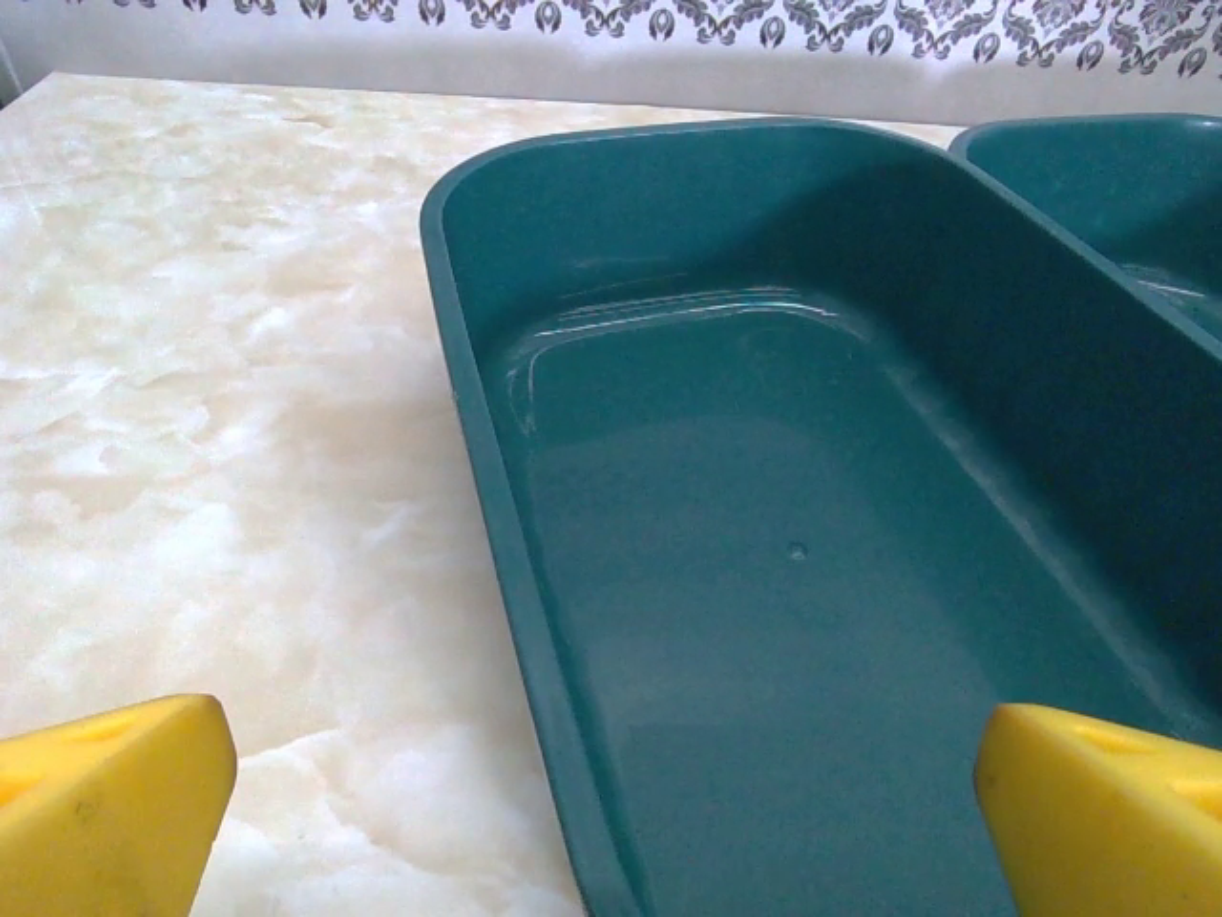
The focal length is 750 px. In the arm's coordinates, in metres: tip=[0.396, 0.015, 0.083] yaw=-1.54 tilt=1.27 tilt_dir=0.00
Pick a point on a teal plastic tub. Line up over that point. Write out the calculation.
Teal plastic tub: at (846, 457)
Spot straight below the gripper: (600, 760)
Error right in the picture ≈ 0.078 m
Error up in the picture ≈ 0.121 m
Picture right, in the arm's axes = (cos(yaw), sin(yaw)) = (cos(-1.54), sin(-1.54)) = (0.031, -1.000)
Picture up, in the arm's axes = (-sin(yaw), cos(yaw)) = (1.000, 0.031)
Move = error right × picture right + error up × picture up = 0.078 × (0.031, -1.000) + 0.121 × (1.000, 0.031) = (0.123, -0.074) m
New position = tip + move = (0.396, 0.015) + (0.123, -0.074) = (0.519, -0.059) m
Distance to move = √(0.123² + (-0.074)²) = 0.144 m
Lined up before moving (within 0.02 m)? 0.144 ≥ 0.02, so no
